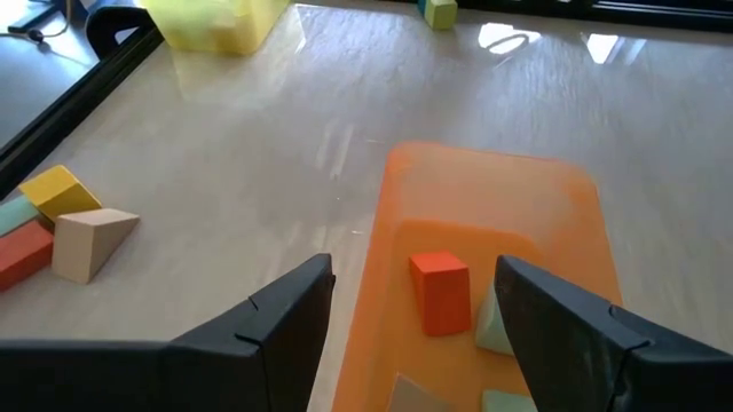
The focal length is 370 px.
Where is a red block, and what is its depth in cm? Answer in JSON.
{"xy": [441, 293], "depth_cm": 22.4}
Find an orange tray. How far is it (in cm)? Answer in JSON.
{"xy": [578, 223], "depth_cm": 28.4}
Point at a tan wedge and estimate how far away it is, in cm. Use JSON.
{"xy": [88, 242], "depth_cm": 24.5}
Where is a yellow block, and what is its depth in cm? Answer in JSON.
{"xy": [57, 191], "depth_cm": 25.9}
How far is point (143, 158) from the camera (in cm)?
32.1
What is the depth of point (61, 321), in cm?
23.5
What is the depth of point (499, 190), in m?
0.30
